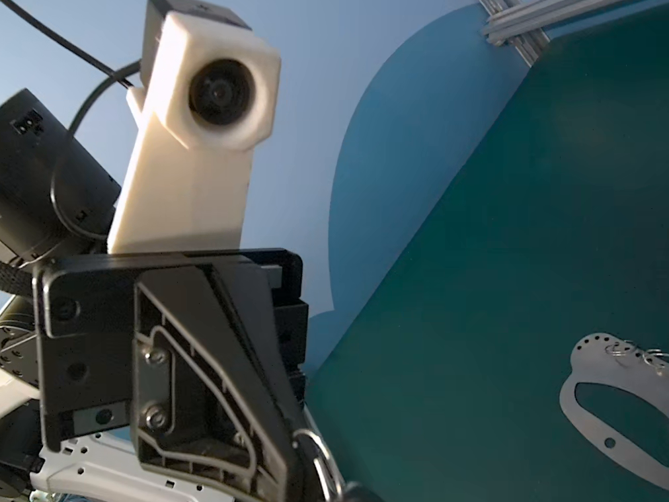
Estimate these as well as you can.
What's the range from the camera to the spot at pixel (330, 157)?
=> 761 millimetres
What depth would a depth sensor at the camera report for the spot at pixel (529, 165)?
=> 653 millimetres
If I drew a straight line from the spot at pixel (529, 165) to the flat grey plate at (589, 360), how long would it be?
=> 311 millimetres
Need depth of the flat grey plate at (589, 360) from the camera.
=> 423 millimetres
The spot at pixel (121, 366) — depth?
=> 144 millimetres
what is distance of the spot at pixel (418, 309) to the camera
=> 658 millimetres
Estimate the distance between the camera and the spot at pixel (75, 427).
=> 142 millimetres
